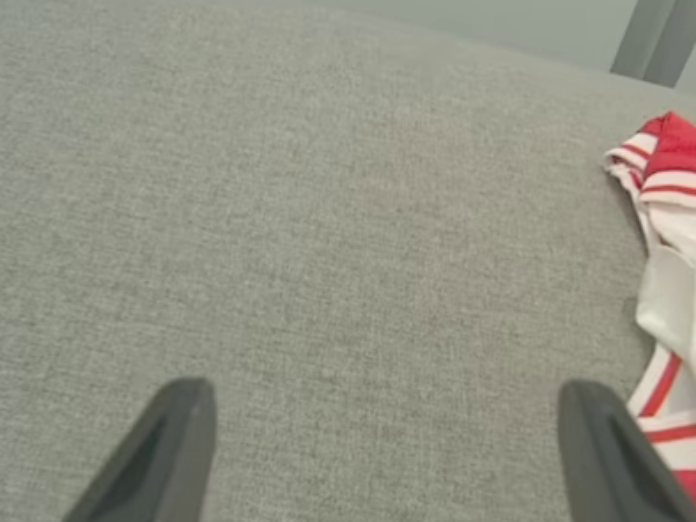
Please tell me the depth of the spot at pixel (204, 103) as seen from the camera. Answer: Looks like 33.3 centimeters.
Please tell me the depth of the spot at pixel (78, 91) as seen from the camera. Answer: Looks like 32.6 centimeters.
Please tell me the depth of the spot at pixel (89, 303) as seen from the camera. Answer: Looks like 23.6 centimeters.
